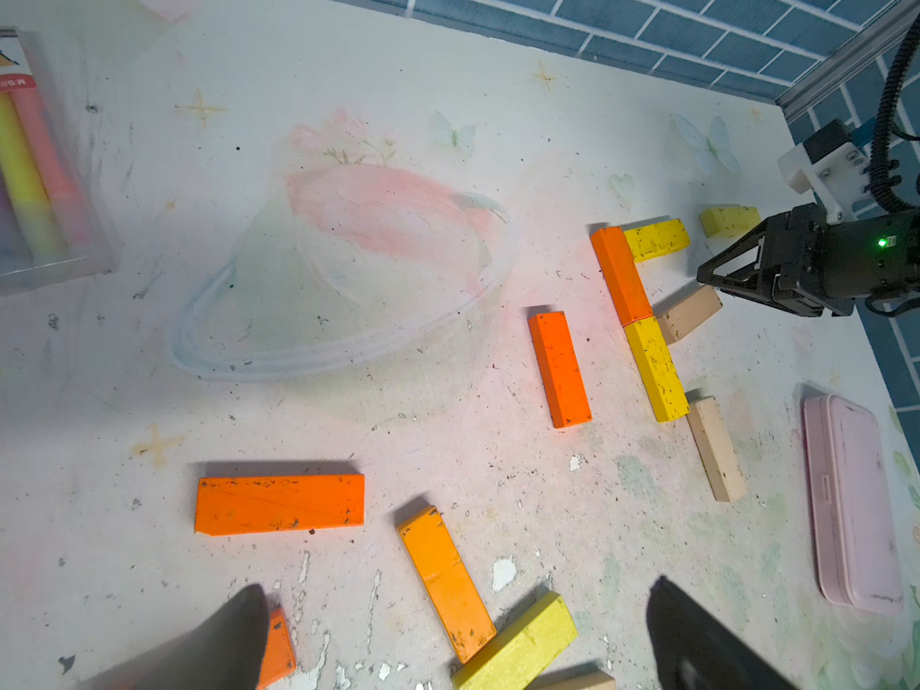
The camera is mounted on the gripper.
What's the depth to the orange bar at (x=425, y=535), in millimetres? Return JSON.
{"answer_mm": 249}
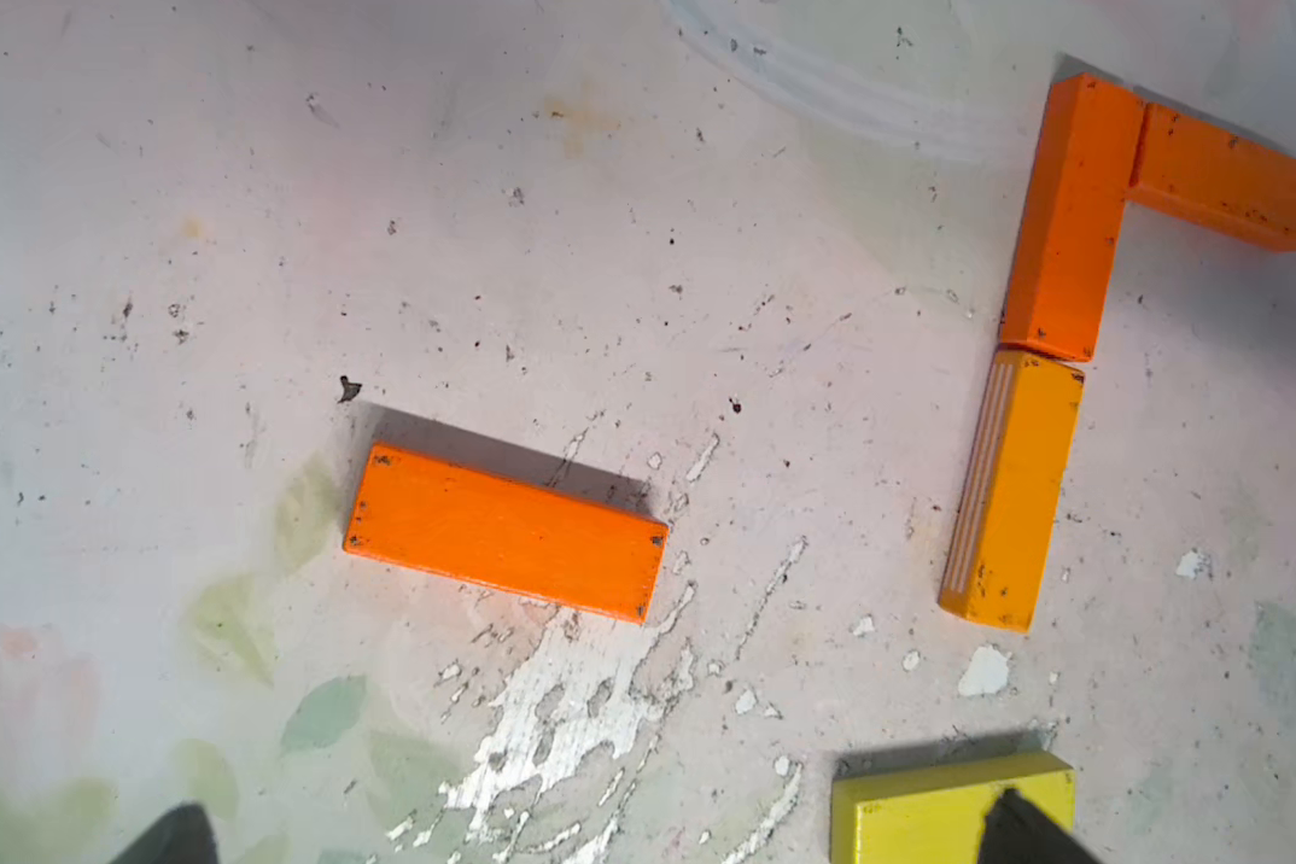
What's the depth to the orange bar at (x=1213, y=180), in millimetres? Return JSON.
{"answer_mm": 292}
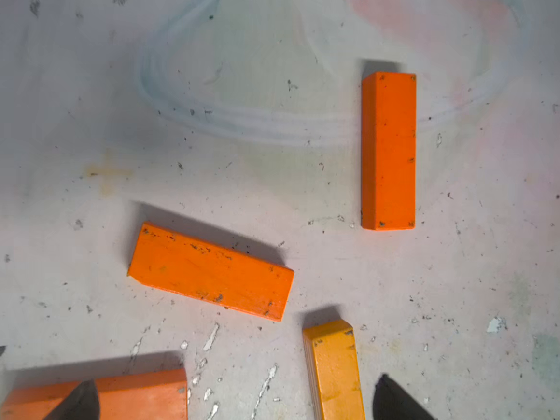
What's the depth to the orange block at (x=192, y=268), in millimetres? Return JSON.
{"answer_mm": 174}
